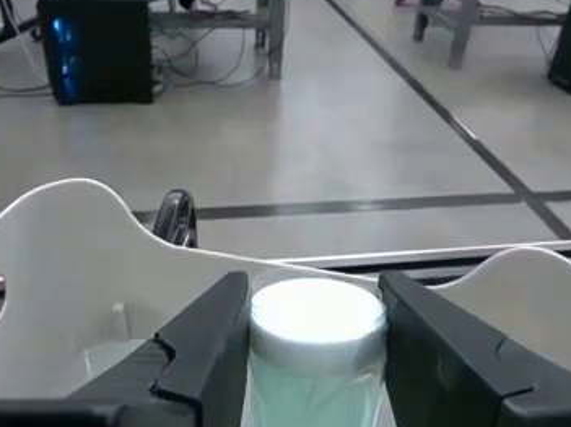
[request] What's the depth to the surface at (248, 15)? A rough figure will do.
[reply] 2.8 meters
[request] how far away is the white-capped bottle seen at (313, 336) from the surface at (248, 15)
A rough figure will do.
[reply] 2.9 meters
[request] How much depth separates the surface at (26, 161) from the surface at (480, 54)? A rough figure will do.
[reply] 1.4 meters
